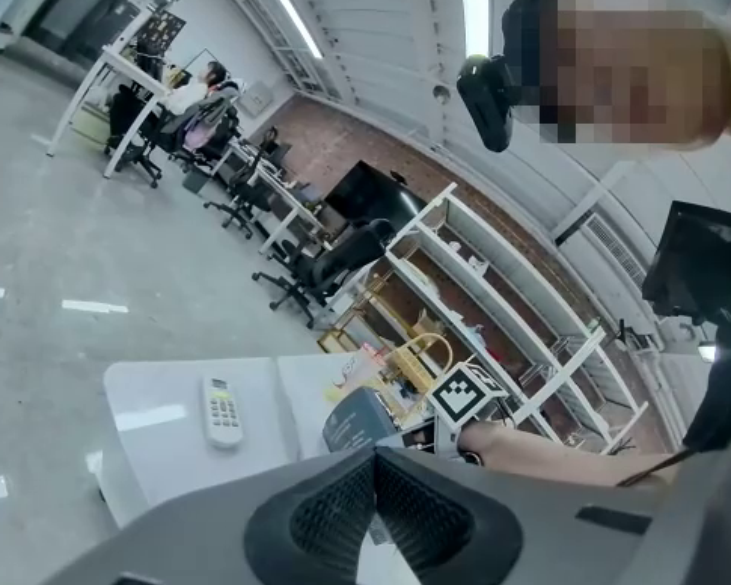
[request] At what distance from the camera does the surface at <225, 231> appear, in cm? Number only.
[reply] 225.0
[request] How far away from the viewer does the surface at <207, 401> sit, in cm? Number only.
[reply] 27.1
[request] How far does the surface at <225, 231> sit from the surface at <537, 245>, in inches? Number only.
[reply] 138.1
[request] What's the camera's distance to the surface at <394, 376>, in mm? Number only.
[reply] 1953
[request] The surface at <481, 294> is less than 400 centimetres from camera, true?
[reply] yes
